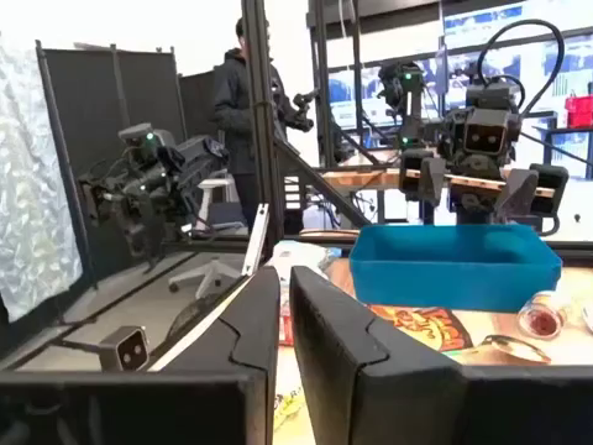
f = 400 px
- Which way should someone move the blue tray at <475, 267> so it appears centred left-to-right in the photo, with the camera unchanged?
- left
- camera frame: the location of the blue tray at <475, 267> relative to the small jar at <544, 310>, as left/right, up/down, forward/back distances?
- 4.8 cm left / 4.1 cm up / 5.1 cm forward
